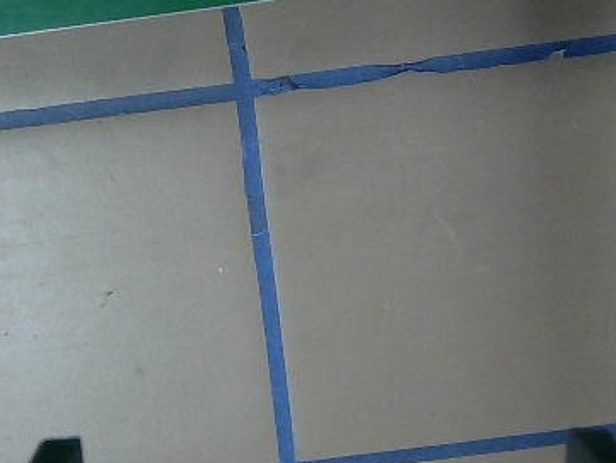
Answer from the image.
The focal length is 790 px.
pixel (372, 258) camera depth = 47.6cm
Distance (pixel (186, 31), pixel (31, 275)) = 17.0cm
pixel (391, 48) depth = 44.2cm
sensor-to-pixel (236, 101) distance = 44.4cm
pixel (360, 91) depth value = 44.7cm
